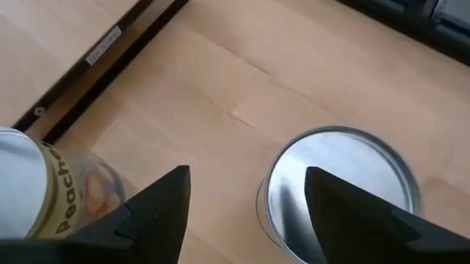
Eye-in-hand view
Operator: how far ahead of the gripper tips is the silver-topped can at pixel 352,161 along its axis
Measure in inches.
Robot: 1.4 inches
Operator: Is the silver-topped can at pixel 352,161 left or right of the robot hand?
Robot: right
